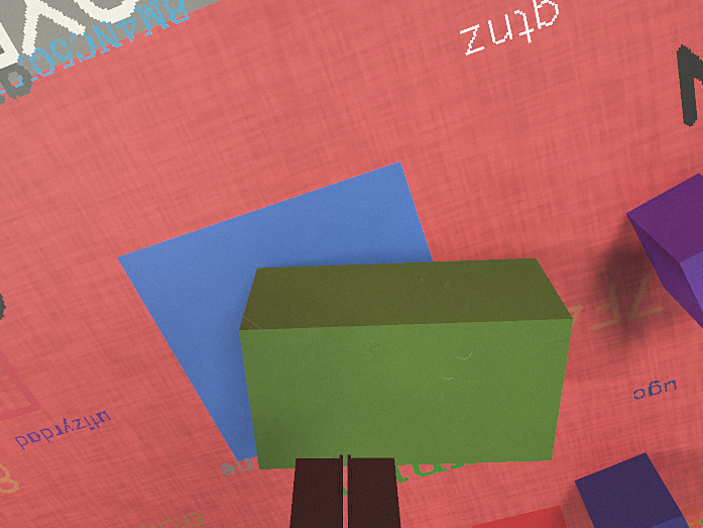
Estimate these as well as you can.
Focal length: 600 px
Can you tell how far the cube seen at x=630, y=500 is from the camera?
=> 9.2 inches.
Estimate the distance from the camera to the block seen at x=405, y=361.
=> 7.0 inches.
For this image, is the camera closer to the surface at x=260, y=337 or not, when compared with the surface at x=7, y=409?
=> Yes.
